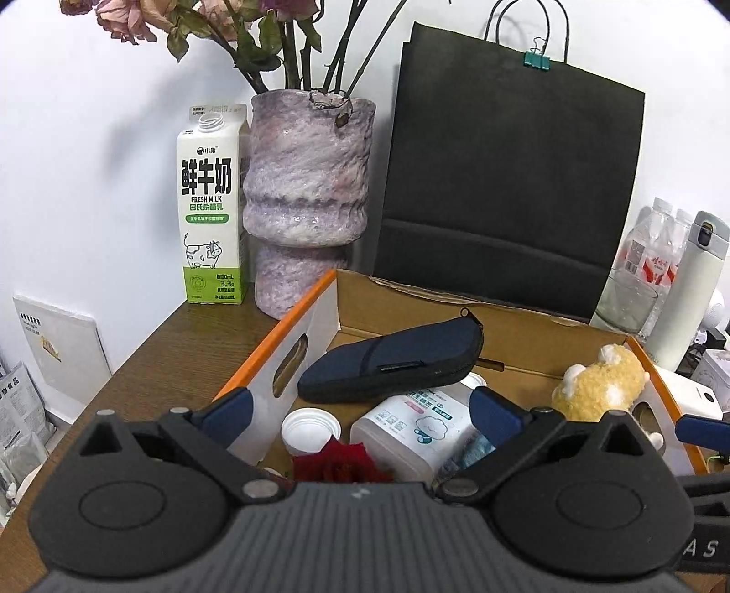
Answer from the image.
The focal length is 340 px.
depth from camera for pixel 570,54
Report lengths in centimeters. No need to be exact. 29 cm
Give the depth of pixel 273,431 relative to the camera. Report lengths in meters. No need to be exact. 0.23 m
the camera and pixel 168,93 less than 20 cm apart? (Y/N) N
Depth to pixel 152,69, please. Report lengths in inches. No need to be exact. 14 in
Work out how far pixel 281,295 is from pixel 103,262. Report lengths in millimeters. 430 mm
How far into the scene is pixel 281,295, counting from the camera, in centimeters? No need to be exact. 36 cm
